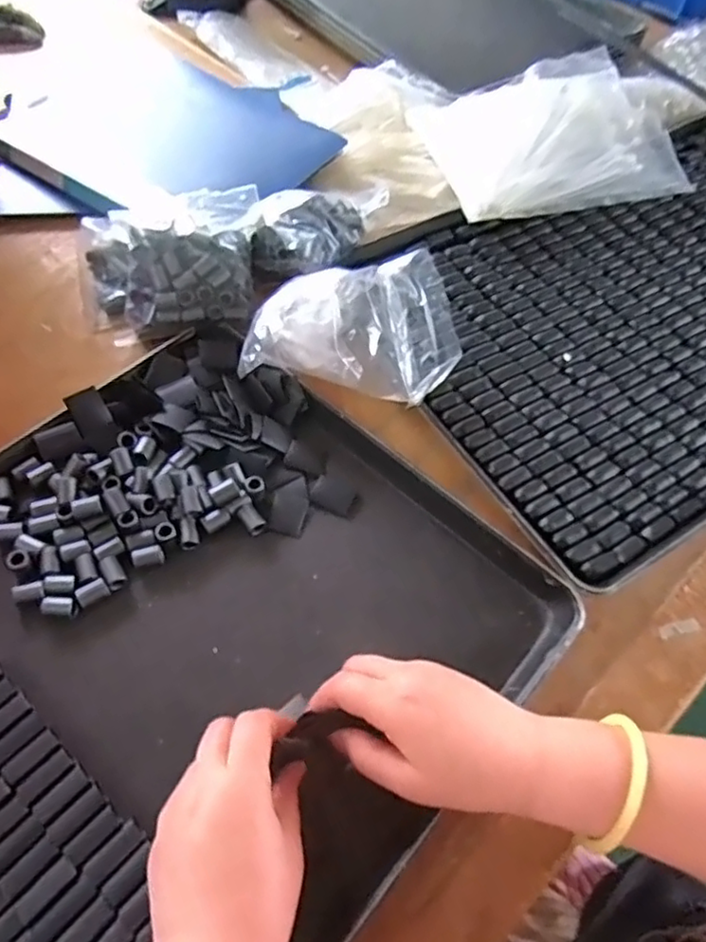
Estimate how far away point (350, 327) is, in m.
0.50
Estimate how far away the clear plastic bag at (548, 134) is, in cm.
71.7
